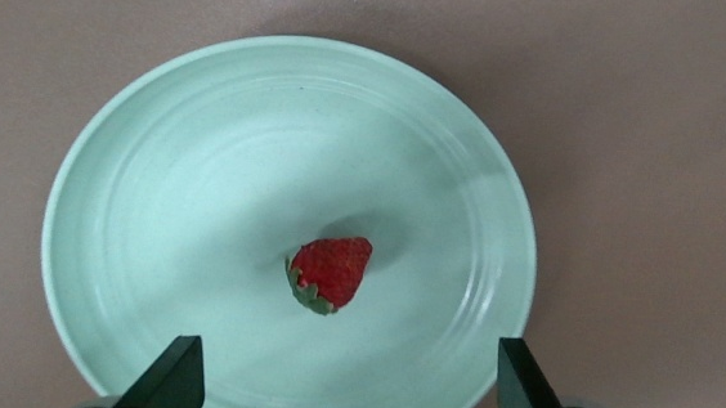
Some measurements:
[request] Which is closer to the end-of-arm tool, the strawberry or the plate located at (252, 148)?
[reply] The strawberry, it's closer.
